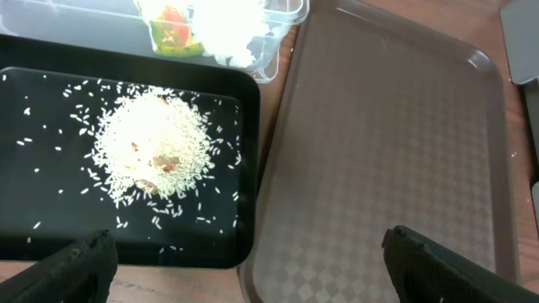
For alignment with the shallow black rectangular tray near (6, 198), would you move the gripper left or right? left
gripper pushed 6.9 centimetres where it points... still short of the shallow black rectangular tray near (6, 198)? yes
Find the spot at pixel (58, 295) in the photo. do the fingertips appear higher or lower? higher
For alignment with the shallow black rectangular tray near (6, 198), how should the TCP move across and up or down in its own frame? 21.1 centimetres left, 8.8 centimetres down
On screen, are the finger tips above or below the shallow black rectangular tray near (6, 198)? below
